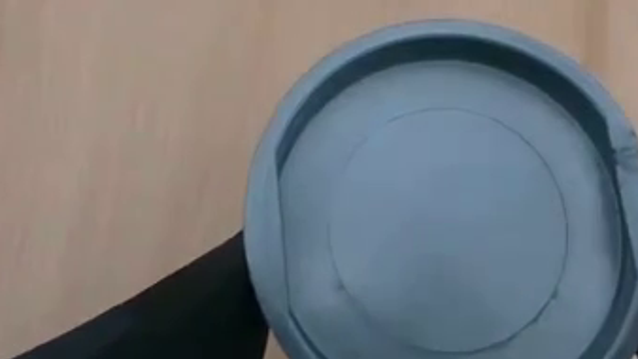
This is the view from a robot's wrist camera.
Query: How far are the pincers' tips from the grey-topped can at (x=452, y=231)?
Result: about 0.3 inches
